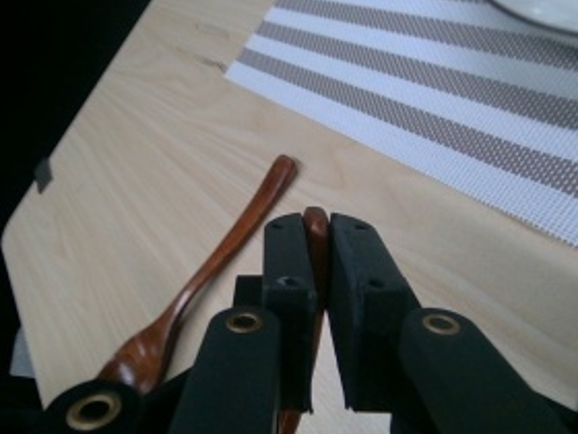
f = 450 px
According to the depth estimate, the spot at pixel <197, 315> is 24.4 centimeters from the camera.
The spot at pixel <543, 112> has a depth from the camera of 17.4 centimeters.
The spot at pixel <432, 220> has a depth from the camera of 18.5 centimeters.
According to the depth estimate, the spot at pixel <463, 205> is 17.9 centimeters from the camera.
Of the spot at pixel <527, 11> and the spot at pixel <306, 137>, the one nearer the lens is the spot at pixel <527, 11>.
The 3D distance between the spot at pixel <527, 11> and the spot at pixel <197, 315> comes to 20.5 centimeters.
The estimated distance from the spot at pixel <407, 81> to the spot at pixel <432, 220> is 7.4 centimeters.
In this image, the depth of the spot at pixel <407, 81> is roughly 21.8 centimeters.
